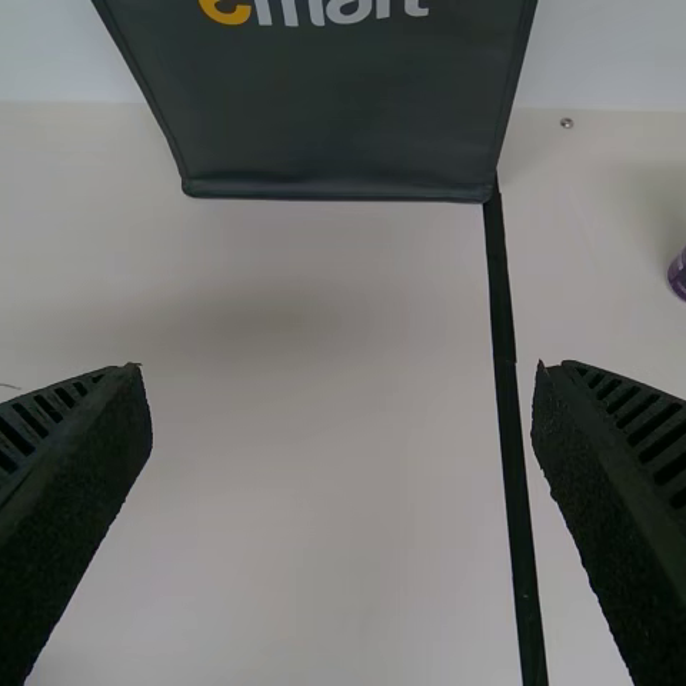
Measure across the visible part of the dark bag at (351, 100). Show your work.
Real size ≈ 28.7 cm
Endpoints: (149, 100), (512, 100)
Size in the image = 512 − 149 = 363 px
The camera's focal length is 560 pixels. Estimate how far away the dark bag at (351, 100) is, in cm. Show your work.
Depth = focal length × real size ÷ size in the image = 560 × 28.7 ÷ 363 = 44.3 cm
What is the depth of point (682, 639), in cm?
6.1
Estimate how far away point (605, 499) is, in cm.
8.2
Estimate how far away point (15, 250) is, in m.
0.508
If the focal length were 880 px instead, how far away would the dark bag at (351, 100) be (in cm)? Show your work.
Depth = focal length × real size ÷ size in the image = 880 × 28.7 ÷ 363 = 69.6 cm
